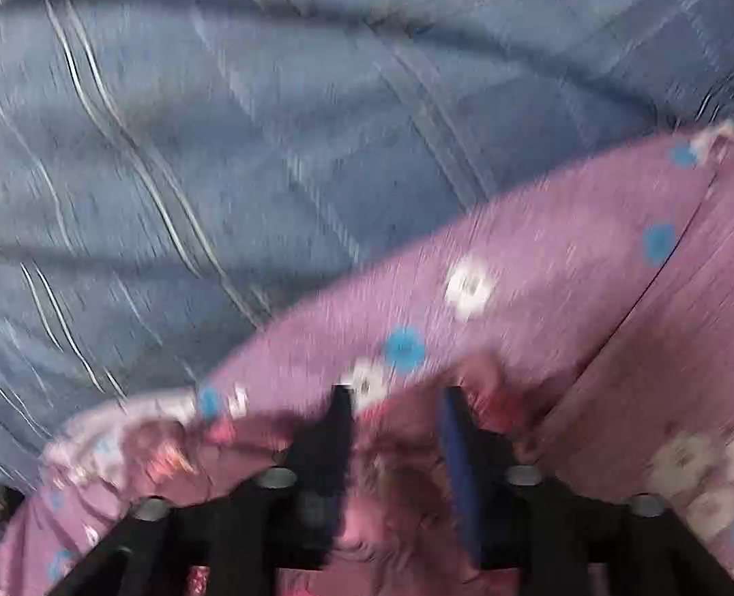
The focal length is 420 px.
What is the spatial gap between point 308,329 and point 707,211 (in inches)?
8.93

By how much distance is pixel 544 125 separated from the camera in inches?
8.19

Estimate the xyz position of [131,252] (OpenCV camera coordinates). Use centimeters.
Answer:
(-15.1, -2.8, 23.9)

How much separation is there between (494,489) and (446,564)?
7.3 cm

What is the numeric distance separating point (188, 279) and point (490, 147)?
0.197 meters

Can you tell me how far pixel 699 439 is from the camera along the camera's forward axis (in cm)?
11.5

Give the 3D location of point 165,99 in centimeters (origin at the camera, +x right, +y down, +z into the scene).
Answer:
(-11.8, -11.3, 20.3)

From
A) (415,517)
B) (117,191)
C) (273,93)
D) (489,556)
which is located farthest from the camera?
(117,191)

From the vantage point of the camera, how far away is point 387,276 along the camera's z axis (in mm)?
217

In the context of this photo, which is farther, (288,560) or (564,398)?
(564,398)

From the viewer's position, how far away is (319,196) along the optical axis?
0.228 metres

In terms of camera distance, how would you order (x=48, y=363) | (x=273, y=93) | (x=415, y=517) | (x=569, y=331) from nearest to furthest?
(x=415, y=517) → (x=569, y=331) → (x=273, y=93) → (x=48, y=363)

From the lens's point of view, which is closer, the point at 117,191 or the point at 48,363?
the point at 117,191

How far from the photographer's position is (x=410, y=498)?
14.5cm

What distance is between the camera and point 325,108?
0.206 meters

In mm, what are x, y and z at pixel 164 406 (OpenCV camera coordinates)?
(-142, 76, 262)

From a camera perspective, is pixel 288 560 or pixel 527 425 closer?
pixel 288 560

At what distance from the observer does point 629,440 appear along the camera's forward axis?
0.132 metres

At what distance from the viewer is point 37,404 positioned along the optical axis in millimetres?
293

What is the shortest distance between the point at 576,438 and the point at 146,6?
314mm

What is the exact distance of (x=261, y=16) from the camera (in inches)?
7.25

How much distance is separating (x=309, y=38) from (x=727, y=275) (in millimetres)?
242

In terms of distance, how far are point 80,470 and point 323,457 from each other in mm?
325
